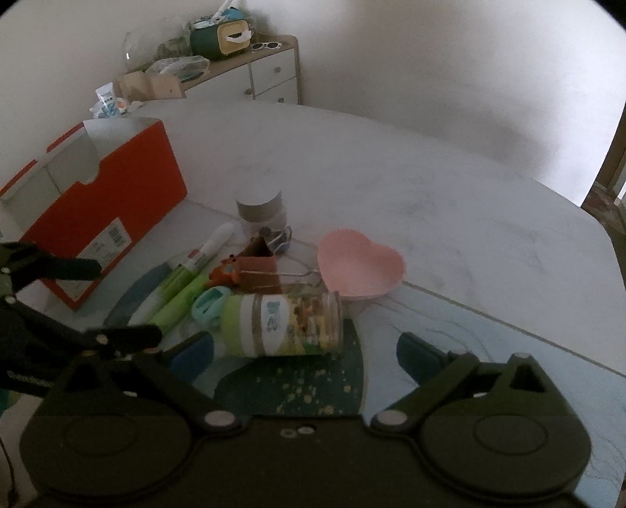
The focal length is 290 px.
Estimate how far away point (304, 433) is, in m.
0.052
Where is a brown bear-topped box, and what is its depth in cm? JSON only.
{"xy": [250, 270], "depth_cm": 21.5}
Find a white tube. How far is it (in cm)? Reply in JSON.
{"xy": [211, 248], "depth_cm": 26.6}
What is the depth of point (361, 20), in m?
0.750
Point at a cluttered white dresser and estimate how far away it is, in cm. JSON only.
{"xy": [270, 74], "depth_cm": 88.9}
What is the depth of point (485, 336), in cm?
20.7
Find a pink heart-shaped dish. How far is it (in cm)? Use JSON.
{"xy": [360, 266], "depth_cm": 23.7}
